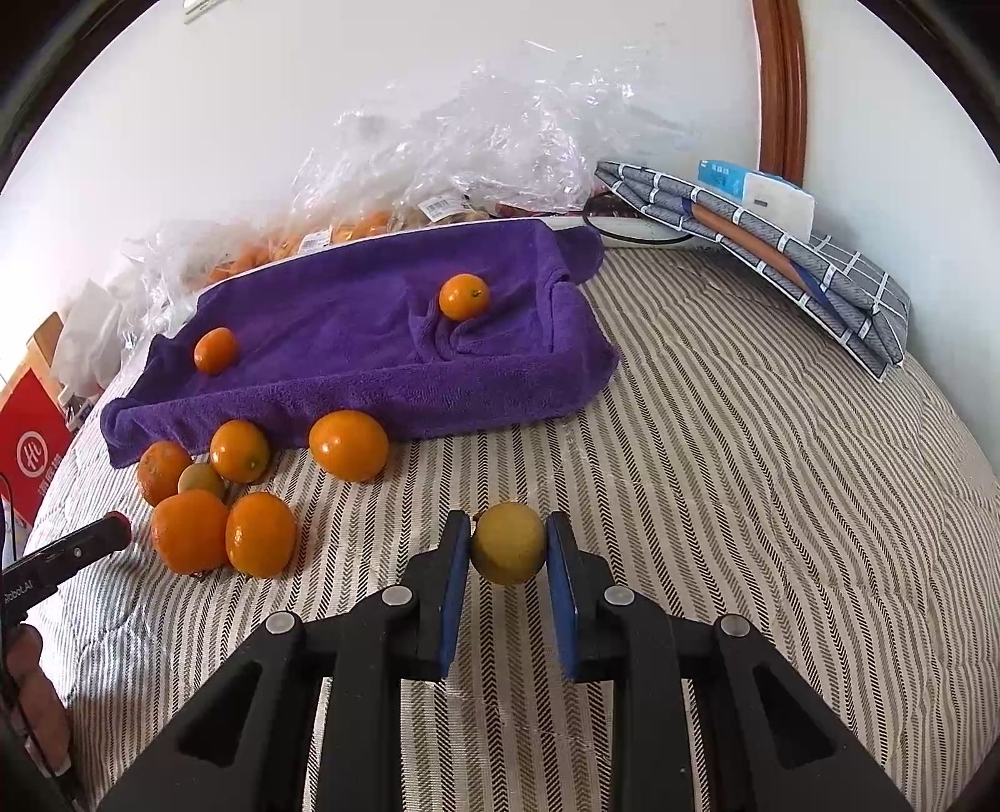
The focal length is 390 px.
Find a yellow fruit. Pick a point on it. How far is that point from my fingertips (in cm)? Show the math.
Where the fingertips would meet: pixel (510, 530), depth: about 12.9 cm
Yellow fruit: pixel (507, 542), depth: about 10.5 cm
Forward = object depth - fingertip depth = 10.5 - 12.9 = -2.4 cm
Right of the fingertips: about -0.1 cm
Down from the fingertips: about -0.3 cm
Distance = sqrt(forward^2 + right^2 + down^2) = sqrt((-2.4)^2 + (-0.1)^2 + (-0.3)^2) = 2.4 cm
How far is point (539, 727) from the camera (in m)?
0.090
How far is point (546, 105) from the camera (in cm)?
26.3
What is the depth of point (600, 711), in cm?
9.1
